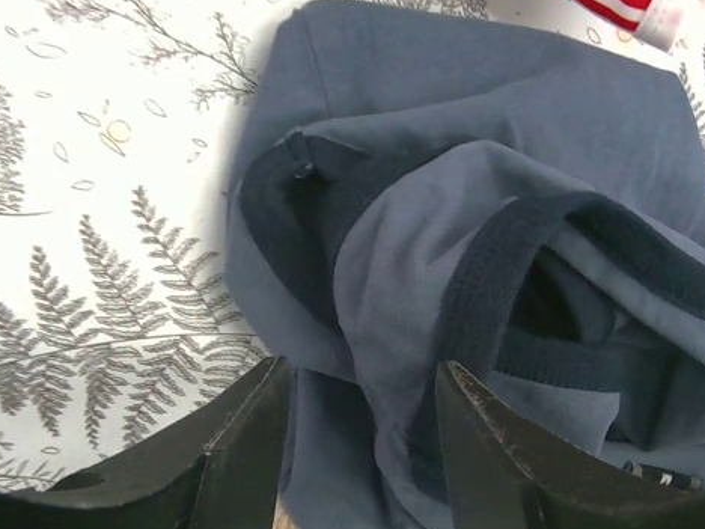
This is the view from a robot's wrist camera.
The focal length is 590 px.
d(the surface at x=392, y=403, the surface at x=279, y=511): 87 millimetres.
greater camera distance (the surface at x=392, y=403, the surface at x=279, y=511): The surface at x=279, y=511.
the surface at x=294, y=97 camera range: 201 millimetres.
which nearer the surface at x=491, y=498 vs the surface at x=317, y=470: The surface at x=491, y=498.
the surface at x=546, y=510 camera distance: 60 millimetres.
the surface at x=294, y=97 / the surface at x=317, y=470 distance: 124 millimetres.
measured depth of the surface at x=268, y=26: 216 millimetres.
